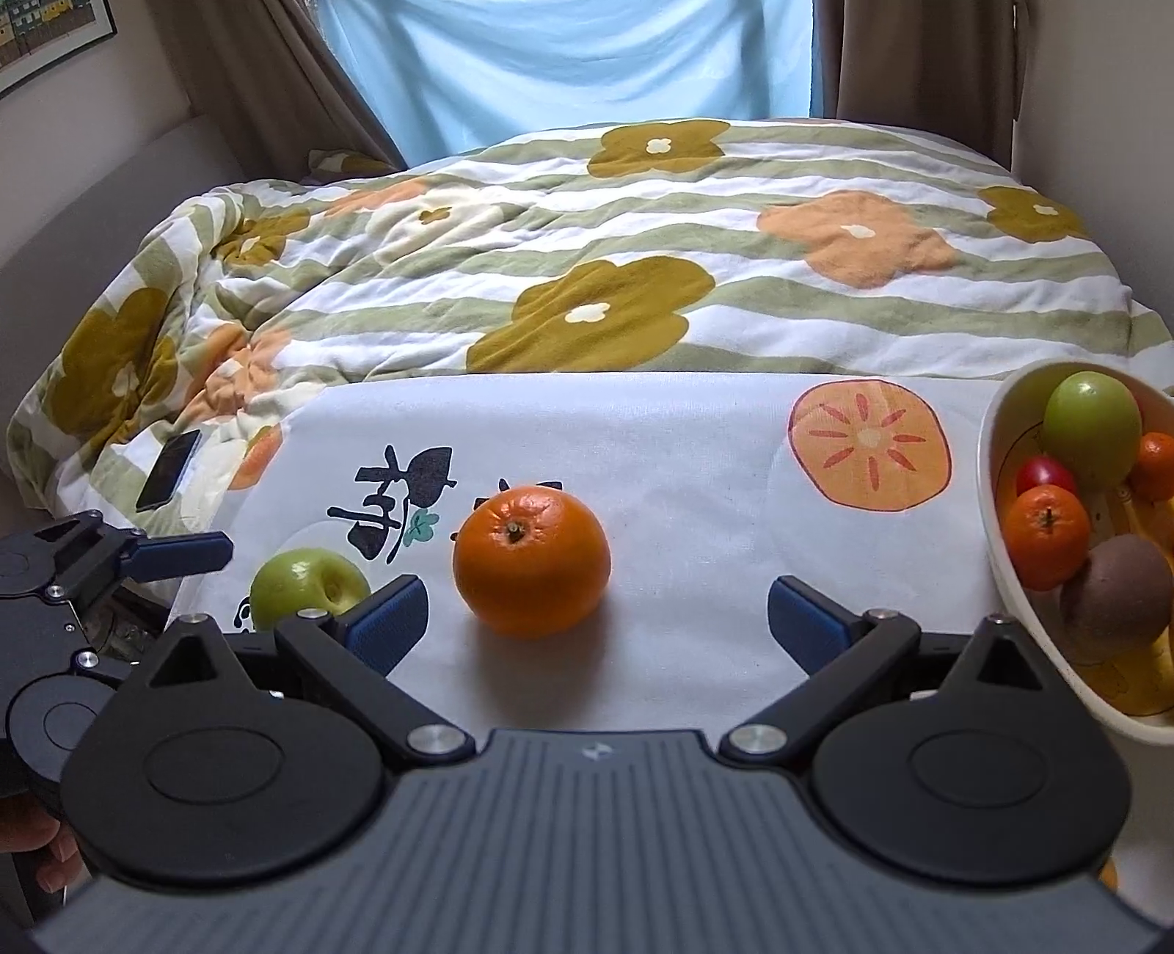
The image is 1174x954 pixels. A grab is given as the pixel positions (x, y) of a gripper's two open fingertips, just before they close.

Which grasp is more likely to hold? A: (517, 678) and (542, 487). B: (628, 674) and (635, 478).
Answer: A

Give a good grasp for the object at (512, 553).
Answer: [[449, 622], [627, 527]]

